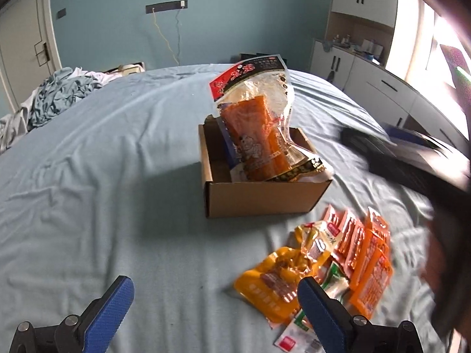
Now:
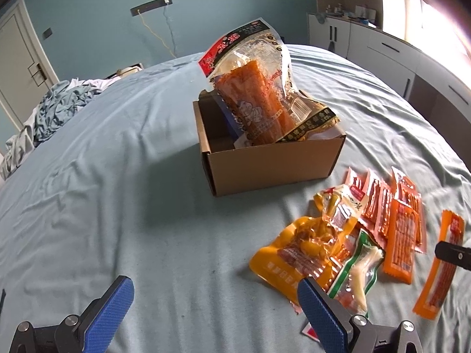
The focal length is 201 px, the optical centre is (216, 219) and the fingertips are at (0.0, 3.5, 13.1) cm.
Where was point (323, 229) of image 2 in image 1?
[300, 260]
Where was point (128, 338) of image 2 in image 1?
[119, 341]
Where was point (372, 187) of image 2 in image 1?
[347, 225]
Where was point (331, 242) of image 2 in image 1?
[306, 272]
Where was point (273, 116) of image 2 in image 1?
[271, 155]
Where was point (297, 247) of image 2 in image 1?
[276, 273]
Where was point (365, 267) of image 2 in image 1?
[332, 294]
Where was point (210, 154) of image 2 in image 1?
[212, 184]
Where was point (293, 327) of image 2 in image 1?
[267, 339]
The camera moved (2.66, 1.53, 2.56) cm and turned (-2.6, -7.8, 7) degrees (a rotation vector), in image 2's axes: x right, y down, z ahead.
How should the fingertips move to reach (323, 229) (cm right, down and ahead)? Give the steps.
Match in image 1: (300, 260)
Lens distortion: too large to triangulate
Depth ≈ 18.4 cm
Right of the camera ≈ 10.9 cm
Down from the camera ≈ 1.0 cm
Offset = (right, down, depth) - fingertips = (10.9, 1.0, 18.4) - (0.0, 3.5, 13.1) = (10.9, -2.5, 5.3) cm
Between the fingers? no
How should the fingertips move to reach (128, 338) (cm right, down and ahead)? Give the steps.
Match in image 1: (119, 341)
Lens distortion: large, but it has little effect on this depth
Without the rotation = (119, 341) rotated by (2.6, 7.8, -7) degrees = (166, 332)
Shift in x = 166 - 128 = 38 px
Pixels from centre = 166 - 216 = -50 px
Depth = (focal length * move right - pixels from centre * move ahead) / shift = (201 * 2.66 - (-50) * 2.56) / 38 = (534.66 - (-128)) / 38 = 662.66 / 38 = 17.4 cm
Right of the camera ≈ -9.5 cm
Down from the camera ≈ 12.8 cm
Offset = (right, down, depth) - fingertips = (-9.5, 12.8, 17.4) - (0.0, 3.5, 13.1) = (-9.5, 9.3, 4.3) cm
Between the fingers? no
